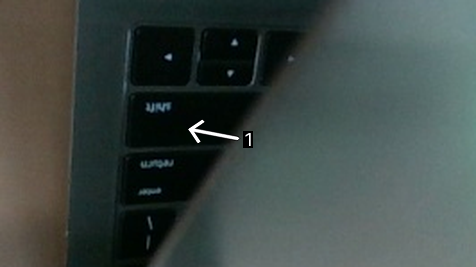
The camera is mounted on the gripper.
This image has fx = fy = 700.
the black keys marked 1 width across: 1.6 centimeters
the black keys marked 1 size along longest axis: 3.4 centimeters
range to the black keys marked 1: 20.1 centimeters
